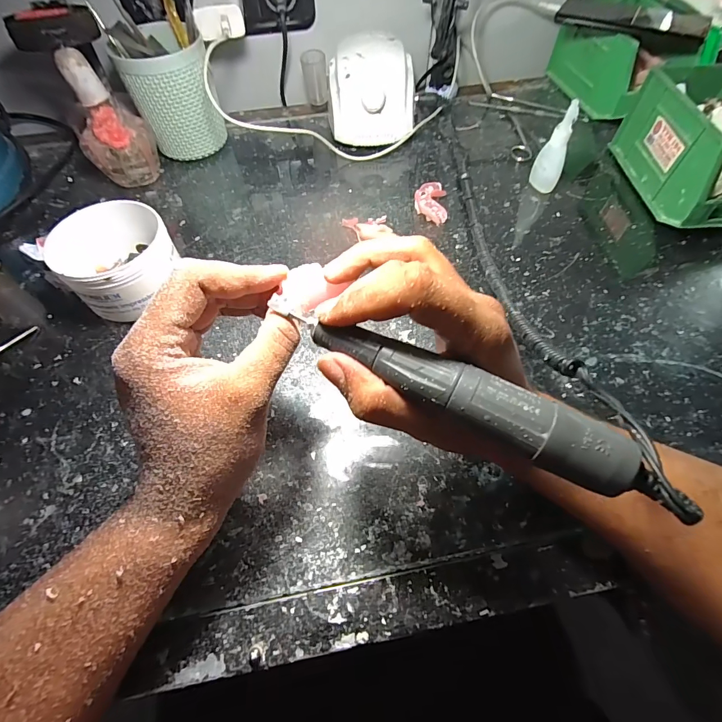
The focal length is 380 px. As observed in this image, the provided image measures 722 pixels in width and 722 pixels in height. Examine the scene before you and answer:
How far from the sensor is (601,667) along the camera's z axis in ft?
2.780

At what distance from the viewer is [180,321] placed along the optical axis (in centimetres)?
17.1

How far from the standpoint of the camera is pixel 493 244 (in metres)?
0.385

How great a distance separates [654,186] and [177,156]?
0.544 meters

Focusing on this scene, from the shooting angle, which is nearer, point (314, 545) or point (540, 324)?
point (314, 545)

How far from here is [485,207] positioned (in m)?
0.417

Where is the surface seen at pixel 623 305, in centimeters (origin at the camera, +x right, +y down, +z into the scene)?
(23.9, -5.1, 34.6)

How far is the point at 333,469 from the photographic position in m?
0.271

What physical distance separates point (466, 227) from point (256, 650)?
397mm

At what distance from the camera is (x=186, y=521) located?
0.603 feet

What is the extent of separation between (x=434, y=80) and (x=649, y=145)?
0.287 meters

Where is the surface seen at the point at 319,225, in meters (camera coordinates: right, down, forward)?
(-0.045, -0.145, 0.406)

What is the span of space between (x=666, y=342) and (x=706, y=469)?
0.505 feet

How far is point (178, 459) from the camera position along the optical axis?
0.571ft

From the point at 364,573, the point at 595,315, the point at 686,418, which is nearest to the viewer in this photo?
the point at 364,573

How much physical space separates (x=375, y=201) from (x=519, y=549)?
0.364 m

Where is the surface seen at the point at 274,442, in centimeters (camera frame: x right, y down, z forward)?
(-6.4, 6.0, 28.1)

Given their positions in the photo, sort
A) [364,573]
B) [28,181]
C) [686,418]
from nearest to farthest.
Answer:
[364,573], [686,418], [28,181]

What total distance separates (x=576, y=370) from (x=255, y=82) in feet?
1.845

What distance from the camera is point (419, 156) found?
47.0cm

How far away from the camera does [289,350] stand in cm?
19.0

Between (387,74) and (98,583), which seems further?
(387,74)

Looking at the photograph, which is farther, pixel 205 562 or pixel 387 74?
pixel 387 74
